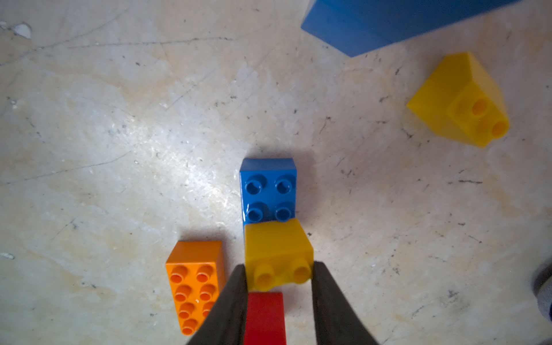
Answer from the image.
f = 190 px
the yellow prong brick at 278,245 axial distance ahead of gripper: 6 mm
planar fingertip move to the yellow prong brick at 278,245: left: 1 mm; up: 15 mm
